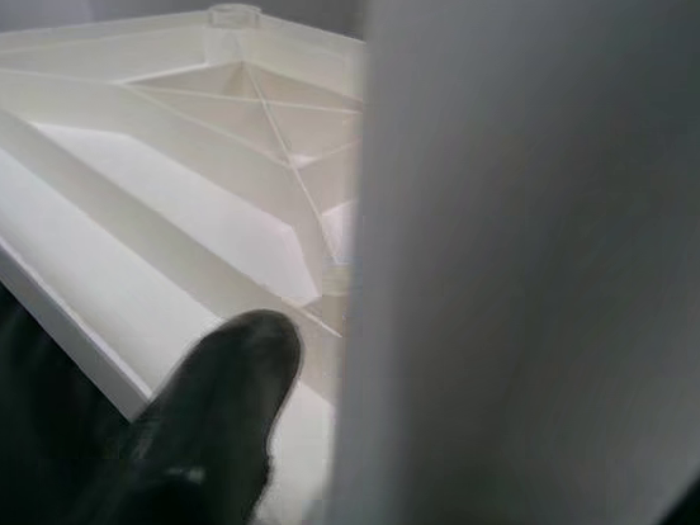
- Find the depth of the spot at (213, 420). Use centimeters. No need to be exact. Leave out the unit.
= 6
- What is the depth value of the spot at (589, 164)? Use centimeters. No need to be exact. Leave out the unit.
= 8
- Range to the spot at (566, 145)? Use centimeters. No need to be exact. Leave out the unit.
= 8
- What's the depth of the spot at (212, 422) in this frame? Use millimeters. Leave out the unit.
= 63
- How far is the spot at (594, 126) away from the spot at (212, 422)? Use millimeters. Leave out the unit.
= 73
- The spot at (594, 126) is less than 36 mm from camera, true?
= no
